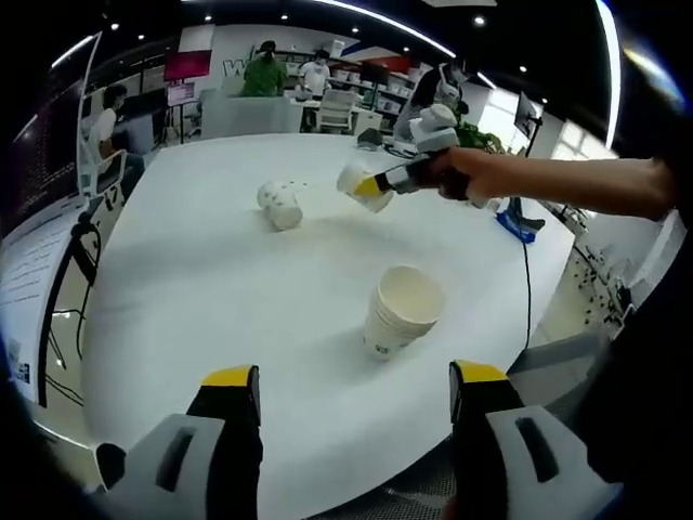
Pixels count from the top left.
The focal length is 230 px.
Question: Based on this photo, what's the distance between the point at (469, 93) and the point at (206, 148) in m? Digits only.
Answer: 6.48

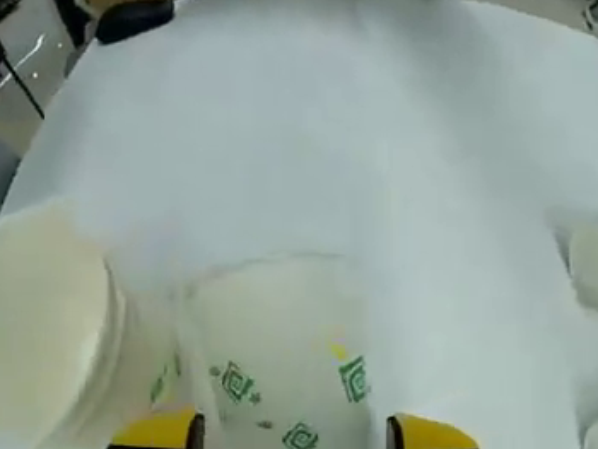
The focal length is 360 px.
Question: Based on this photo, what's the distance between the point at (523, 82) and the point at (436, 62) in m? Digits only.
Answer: 0.10

